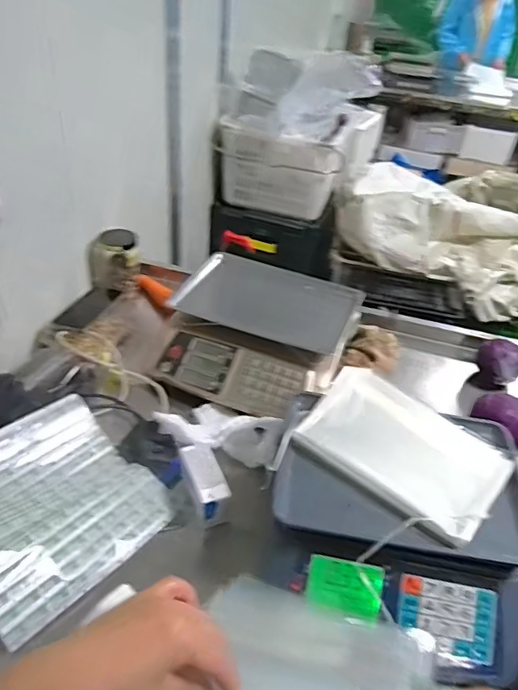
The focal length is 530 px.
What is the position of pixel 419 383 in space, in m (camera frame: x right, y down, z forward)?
(0.337, 0.081, 1.111)

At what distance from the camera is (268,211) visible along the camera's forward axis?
1834 millimetres

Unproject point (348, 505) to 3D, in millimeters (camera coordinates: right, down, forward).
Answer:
(110, 198, 648)

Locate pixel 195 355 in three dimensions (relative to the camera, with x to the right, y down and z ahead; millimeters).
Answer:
(-118, 20, 986)

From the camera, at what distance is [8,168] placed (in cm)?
88.3

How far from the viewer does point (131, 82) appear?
1.164 meters

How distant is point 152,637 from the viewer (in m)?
0.319

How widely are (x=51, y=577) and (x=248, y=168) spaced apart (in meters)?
1.451

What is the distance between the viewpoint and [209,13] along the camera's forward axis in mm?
1455

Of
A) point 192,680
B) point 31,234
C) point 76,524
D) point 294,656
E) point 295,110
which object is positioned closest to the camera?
point 192,680

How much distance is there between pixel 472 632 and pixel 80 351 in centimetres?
77.8

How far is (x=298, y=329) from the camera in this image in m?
1.007

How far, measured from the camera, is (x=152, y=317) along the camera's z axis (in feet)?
4.156

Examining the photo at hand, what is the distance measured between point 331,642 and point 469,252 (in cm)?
144.1

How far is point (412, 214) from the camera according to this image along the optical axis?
1.672 metres

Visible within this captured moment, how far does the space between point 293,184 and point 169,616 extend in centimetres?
163.2

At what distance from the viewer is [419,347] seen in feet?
3.937

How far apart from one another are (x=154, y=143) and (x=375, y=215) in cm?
71.5

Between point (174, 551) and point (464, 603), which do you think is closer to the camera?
point (464, 603)

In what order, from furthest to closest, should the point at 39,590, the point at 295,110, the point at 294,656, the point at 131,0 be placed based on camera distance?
the point at 295,110 → the point at 131,0 → the point at 294,656 → the point at 39,590

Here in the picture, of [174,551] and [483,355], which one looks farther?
[483,355]

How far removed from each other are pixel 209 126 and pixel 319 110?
14.13 inches

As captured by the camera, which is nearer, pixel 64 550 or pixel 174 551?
pixel 64 550
